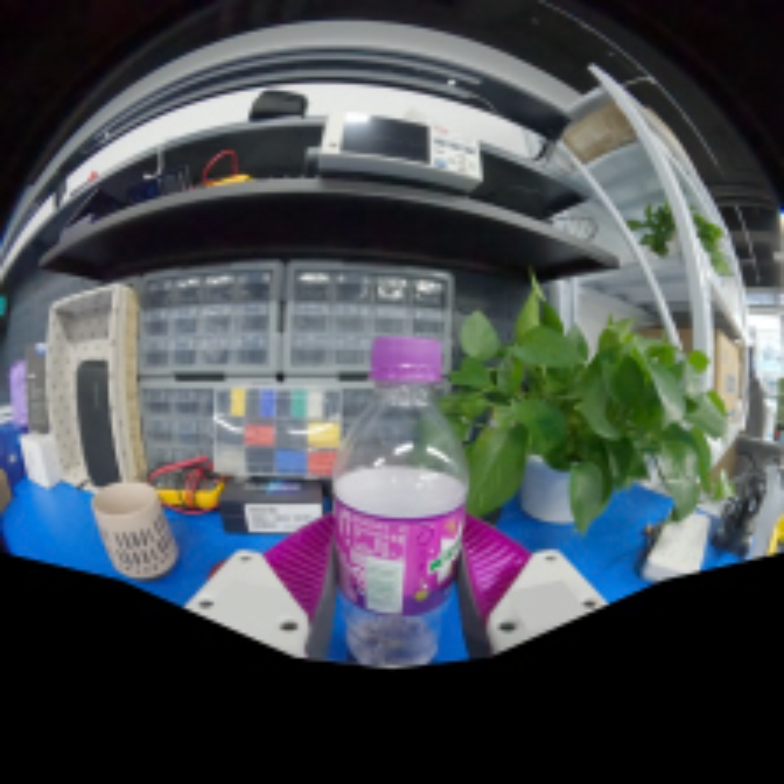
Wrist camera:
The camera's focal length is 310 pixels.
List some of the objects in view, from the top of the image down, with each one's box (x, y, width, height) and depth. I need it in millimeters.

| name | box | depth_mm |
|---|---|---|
| black shelf | [42, 178, 574, 106] | 378 |
| colorful parts organizer box | [214, 385, 129, 95] | 407 |
| black box | [220, 480, 102, 56] | 335 |
| yellow multimeter | [154, 480, 70, 31] | 357 |
| white power strip | [186, 550, 122, 108] | 71 |
| white power strip | [486, 550, 120, 104] | 70 |

